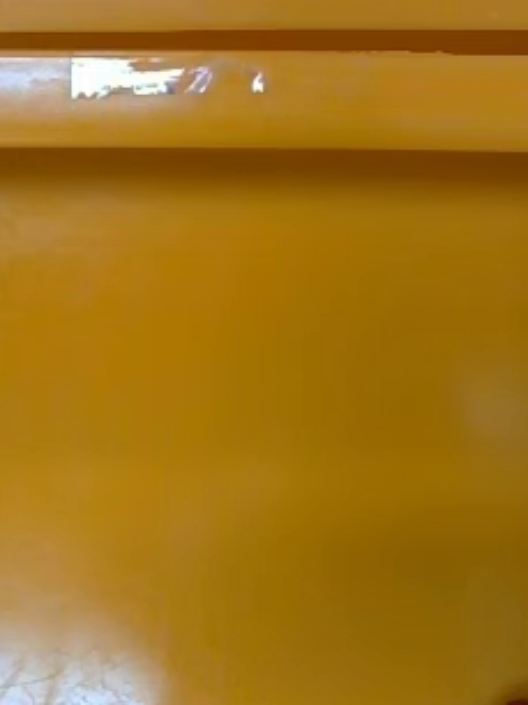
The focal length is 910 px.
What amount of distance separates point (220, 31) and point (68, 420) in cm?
11.7

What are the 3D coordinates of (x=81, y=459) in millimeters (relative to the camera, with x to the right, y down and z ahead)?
(-48, 28, 234)

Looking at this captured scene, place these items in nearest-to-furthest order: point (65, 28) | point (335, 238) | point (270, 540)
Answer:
point (65, 28) → point (335, 238) → point (270, 540)

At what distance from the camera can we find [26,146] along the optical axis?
151 millimetres

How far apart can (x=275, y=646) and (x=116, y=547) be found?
0.054m

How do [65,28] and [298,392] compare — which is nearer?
[65,28]

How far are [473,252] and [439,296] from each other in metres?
0.013

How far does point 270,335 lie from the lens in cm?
22.8

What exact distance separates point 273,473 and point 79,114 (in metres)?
0.119

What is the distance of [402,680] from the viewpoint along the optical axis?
0.260 m

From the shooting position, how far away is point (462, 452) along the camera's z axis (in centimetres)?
24.0

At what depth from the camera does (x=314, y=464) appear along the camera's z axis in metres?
0.238

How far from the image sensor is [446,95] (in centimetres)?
15.1

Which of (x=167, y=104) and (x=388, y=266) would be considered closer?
(x=167, y=104)

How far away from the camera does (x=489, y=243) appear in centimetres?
22.5

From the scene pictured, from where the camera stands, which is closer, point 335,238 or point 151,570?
point 335,238

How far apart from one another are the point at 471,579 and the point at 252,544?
62 millimetres

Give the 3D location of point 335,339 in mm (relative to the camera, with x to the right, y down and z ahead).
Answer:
(18, -3, 229)

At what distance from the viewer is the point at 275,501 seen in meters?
0.241

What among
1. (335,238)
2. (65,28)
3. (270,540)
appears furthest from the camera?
(270,540)

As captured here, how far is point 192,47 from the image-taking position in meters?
0.146

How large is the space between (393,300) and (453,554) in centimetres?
7.4

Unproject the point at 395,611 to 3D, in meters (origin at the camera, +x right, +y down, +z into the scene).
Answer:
(0.037, 0.073, 0.253)
